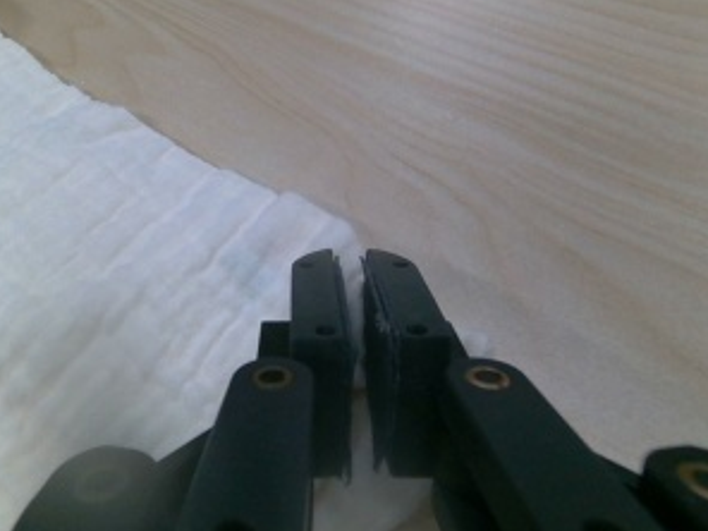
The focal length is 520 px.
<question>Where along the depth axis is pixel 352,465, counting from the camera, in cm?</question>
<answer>8.1 centimetres</answer>
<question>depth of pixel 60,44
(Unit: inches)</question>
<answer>7.4 inches</answer>
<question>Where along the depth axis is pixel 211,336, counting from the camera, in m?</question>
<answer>0.099 metres</answer>
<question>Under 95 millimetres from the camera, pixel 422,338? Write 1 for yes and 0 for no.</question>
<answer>1</answer>
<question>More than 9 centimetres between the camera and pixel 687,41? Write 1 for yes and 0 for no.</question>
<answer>1</answer>
